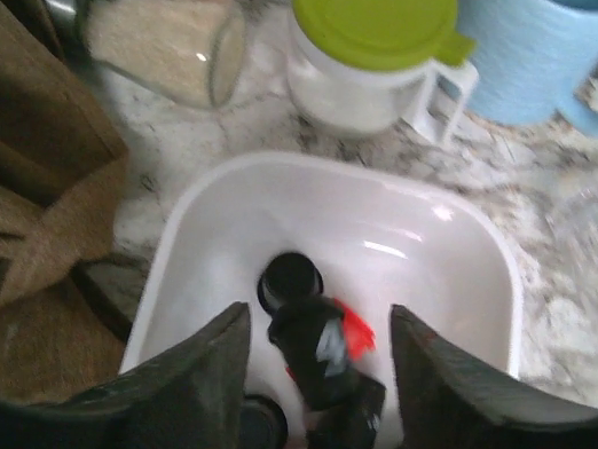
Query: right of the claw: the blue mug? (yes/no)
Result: Yes
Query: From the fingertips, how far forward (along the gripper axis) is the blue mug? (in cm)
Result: ~15.2 centimeters
